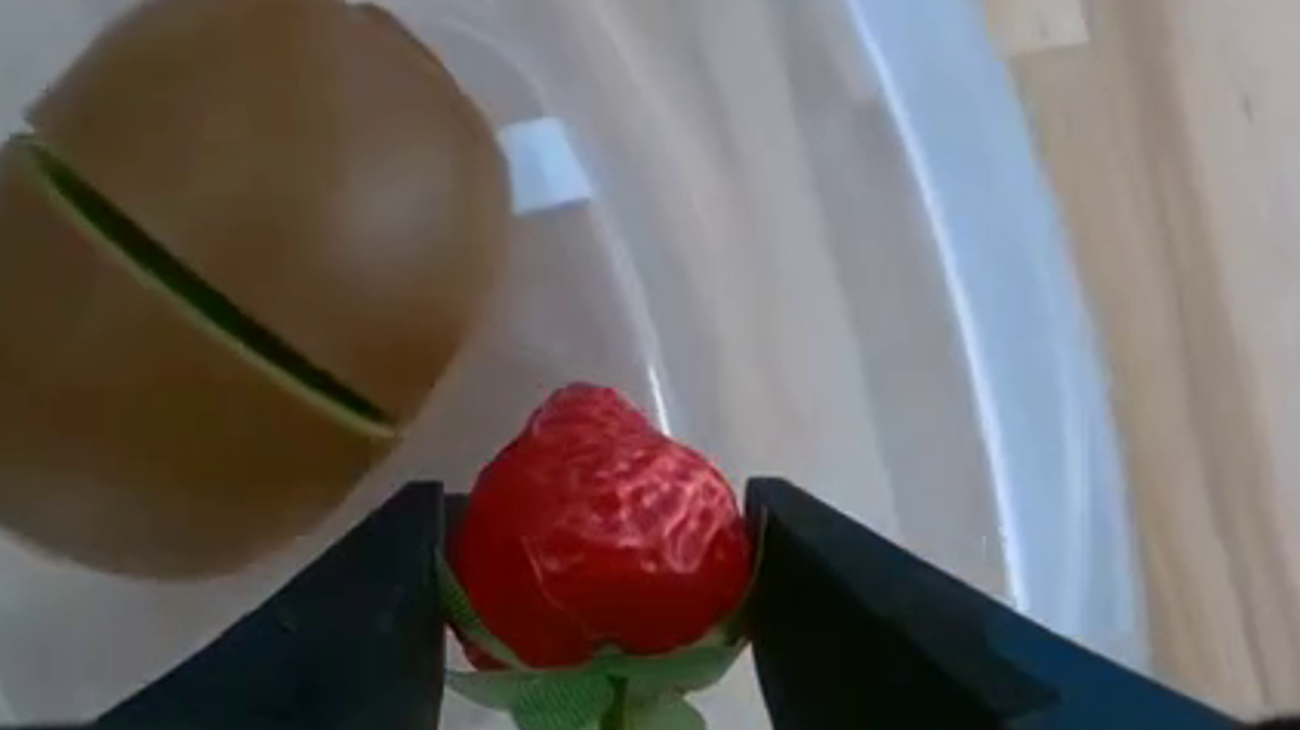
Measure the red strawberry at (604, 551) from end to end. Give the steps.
True span ≈ 2.5 cm
Edges: (499, 457), (701, 638)
Apparent span = √((701 - 499)² + (638 - 457)²) = 271 px
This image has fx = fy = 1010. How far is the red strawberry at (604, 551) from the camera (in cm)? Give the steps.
Distance = focal length × true span / apparent span = 1010 × 2.5 / 271 = 9.3 cm
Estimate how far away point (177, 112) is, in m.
0.100
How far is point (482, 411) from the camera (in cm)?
14.1
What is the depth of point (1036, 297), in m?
0.143
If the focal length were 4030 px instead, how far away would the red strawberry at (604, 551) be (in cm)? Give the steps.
Distance = focal length × true span / apparent span = 4030 × 2.5 / 271 = 37.2 cm
